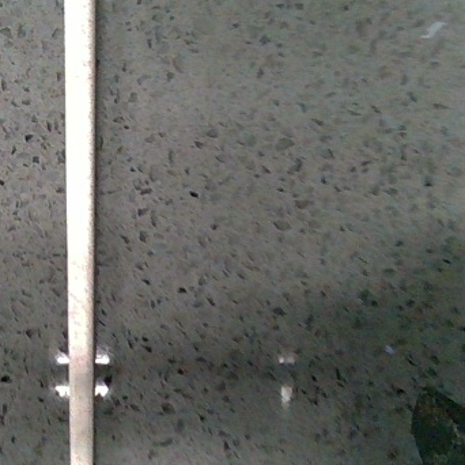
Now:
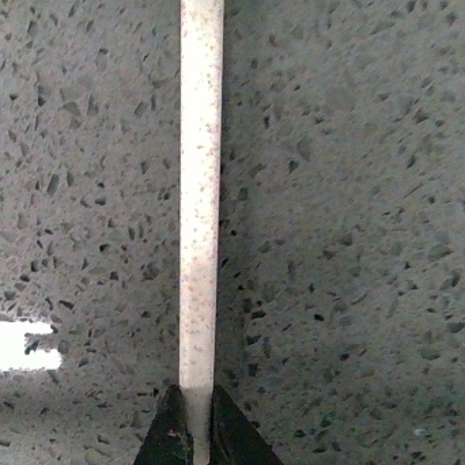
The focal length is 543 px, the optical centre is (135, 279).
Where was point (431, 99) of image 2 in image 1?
[271, 25]
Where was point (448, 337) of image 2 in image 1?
[295, 210]
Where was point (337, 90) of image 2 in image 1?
[200, 17]
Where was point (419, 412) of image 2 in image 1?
[276, 272]
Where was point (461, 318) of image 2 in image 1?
[304, 195]
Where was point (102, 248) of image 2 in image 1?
[26, 135]
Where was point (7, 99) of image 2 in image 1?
out of view
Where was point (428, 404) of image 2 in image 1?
[283, 265]
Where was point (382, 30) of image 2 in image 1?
out of view
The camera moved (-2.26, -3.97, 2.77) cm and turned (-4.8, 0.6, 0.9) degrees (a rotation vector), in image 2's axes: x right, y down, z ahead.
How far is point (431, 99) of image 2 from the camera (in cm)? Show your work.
In image 1: (271, 25)
Lens distortion: small
Corrected for the turn = (271, 25) rotated by (4.8, -0.6, -0.9) degrees = (266, -34)
Shift in x = 266 - 431 = -165 px
Pixels from centre = 266 - 135 = 131 px
Depth = (focal length · move right - pixels from centre · move ahead) / shift = (543 · (-2.26) - 131 · 2.77) / (-165) = (-1227.18 - 362.87) / (-165) = -1590.05 / (-165) = 9.6 cm
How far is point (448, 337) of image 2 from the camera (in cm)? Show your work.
In image 1: (295, 210)
Lens distortion: small
Corrected for the turn = (295, 210) rotated by (4.8, -0.6, -0.9) degrees = (290, 161)
Shift in y = 161 - 337 = -176 px
Pixels from centre = 161 - 279 = -118 px
Depth = (focal length · move down - pixels from centre · move ahead) / shift = (543 · (-3.97) - (-118) · 2.77) / (-176) = (-2155.71 - (-326.86)) / (-176) = -1828.85 / (-176) = 10.4 cm
